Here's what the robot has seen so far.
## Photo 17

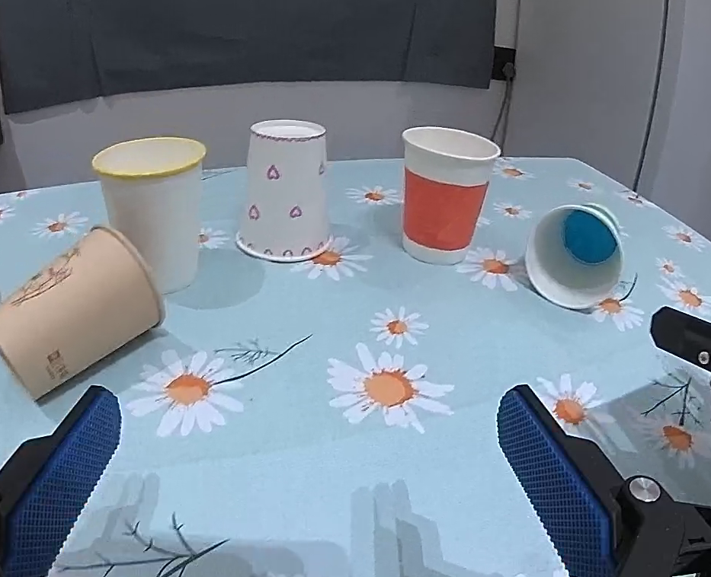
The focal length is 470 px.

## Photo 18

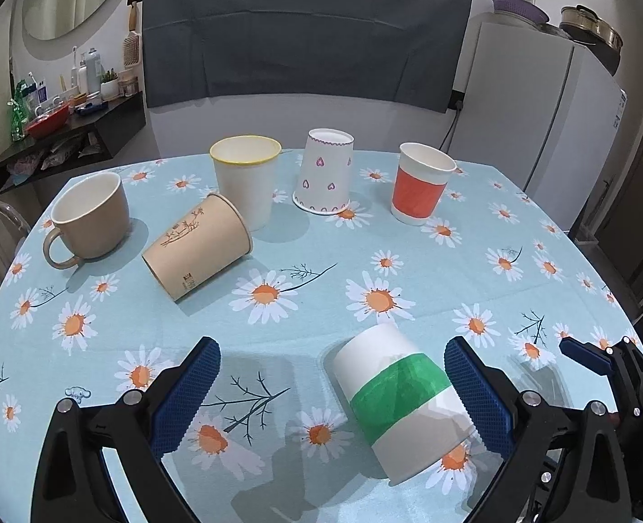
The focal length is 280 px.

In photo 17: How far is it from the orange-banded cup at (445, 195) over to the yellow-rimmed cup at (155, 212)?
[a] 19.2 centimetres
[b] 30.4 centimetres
[a] 19.2 centimetres
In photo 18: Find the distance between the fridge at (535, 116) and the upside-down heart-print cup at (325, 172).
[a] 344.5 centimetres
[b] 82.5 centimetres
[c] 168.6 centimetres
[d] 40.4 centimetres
[b] 82.5 centimetres
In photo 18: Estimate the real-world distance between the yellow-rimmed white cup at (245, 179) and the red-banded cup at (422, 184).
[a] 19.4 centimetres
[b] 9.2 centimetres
[a] 19.4 centimetres
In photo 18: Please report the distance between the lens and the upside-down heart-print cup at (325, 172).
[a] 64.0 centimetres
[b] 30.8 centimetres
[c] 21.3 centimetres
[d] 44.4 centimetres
[b] 30.8 centimetres
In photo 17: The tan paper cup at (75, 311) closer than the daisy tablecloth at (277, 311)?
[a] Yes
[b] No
[a] Yes
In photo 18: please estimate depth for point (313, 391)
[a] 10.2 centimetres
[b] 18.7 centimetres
[b] 18.7 centimetres
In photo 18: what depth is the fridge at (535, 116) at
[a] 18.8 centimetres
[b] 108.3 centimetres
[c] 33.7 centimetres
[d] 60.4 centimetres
[d] 60.4 centimetres
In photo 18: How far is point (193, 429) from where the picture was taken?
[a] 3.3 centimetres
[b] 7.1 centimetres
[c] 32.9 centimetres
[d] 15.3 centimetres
[d] 15.3 centimetres
